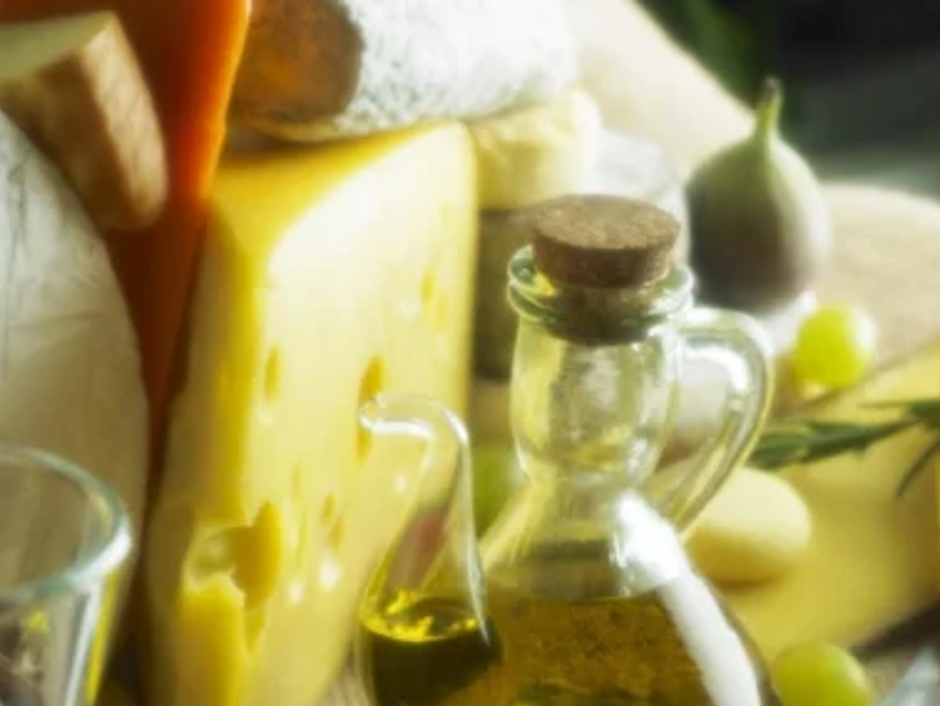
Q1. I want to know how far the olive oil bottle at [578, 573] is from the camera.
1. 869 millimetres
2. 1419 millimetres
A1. 1.

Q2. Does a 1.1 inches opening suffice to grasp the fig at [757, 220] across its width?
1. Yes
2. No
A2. 2.

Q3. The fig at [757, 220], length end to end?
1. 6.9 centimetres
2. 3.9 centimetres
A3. 1.

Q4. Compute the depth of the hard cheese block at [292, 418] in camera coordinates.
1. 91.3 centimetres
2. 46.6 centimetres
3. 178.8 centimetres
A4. 1.

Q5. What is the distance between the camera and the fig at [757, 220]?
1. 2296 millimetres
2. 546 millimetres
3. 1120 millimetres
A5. 3.

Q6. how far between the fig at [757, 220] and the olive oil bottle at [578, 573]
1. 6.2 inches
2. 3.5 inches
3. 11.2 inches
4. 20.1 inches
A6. 3.

